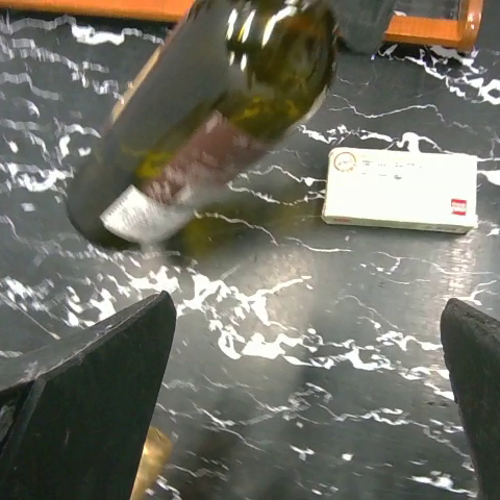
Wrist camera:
1. need to line the fingers up with the wine bottle @ x=232, y=82, which way, left or right?
Left.
2. how far left or right do the fingers have to go to be in line with the black cap @ x=360, y=26
Right 2 centimetres.
3. What is the depth gap between the gripper fingertips and the wine bottle @ x=232, y=82, along the approach direction only?
10 centimetres.
4. how much further does the gripper need to advance to be level with the black cap @ x=360, y=26
10 centimetres.
